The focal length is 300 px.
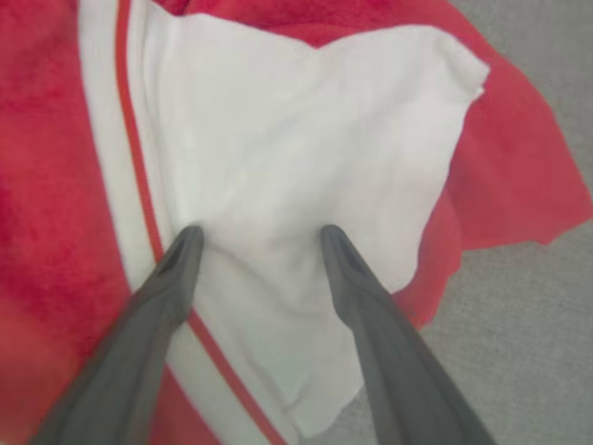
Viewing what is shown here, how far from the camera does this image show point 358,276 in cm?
8.3

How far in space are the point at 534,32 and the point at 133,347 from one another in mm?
218

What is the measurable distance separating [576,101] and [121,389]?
221mm

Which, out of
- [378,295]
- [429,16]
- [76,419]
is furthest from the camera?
[429,16]

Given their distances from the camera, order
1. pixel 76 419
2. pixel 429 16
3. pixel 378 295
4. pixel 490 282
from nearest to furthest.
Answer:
pixel 76 419
pixel 378 295
pixel 429 16
pixel 490 282

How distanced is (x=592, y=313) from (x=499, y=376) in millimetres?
58

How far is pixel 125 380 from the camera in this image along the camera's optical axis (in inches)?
2.29

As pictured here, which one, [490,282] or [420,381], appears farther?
[490,282]

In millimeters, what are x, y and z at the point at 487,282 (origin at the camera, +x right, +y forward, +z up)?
(89, 147, -28)

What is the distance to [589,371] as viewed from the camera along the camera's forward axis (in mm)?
155

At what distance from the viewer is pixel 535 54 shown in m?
0.152

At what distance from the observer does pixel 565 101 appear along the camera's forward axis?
15.3 cm

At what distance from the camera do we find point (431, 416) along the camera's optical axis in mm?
55

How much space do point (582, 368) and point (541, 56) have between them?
0.158 metres

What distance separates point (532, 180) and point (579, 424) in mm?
137

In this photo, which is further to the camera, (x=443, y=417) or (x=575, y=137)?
(x=575, y=137)

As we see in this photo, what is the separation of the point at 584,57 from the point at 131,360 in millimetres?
237

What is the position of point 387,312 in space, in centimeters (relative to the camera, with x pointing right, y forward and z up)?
(2.1, 7.3, -2.1)

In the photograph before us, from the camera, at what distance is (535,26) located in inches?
6.00

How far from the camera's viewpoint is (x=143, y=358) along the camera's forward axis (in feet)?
0.206

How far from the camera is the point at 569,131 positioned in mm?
153

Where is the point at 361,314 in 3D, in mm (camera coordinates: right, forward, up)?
(15, 75, -22)

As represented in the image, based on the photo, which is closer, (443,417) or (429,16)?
(443,417)
